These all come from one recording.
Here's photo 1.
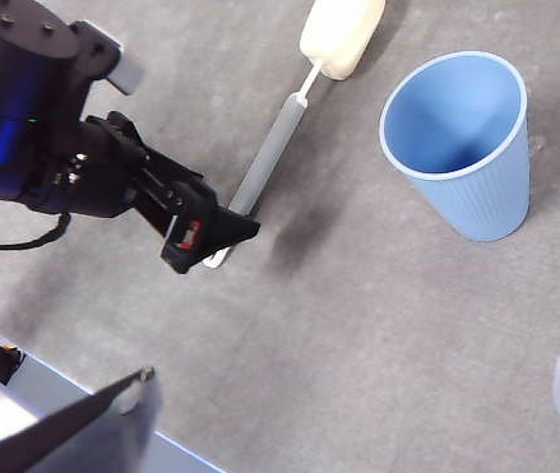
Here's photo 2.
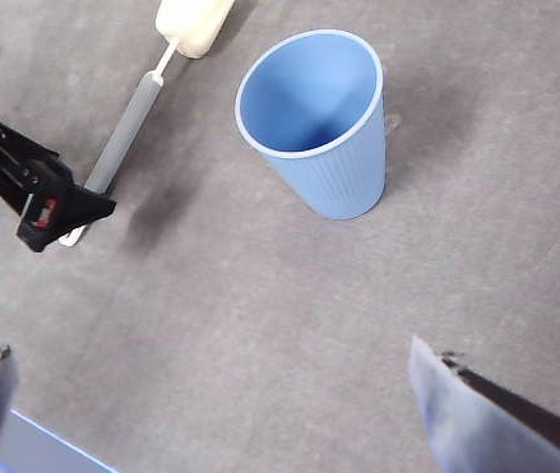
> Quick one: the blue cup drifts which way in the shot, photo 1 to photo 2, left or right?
left
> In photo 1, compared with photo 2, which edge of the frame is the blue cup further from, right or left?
left
